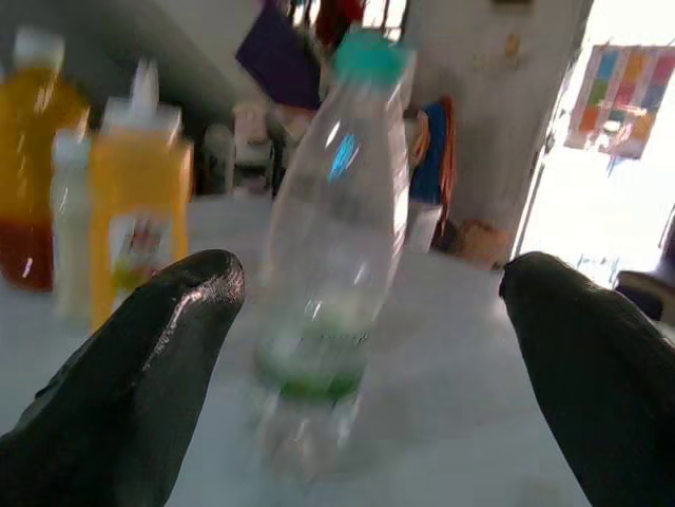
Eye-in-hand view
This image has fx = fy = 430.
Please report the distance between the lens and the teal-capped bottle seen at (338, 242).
~17.7 cm
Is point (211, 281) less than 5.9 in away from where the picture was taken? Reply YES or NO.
YES
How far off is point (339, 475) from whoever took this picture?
~20.8 cm
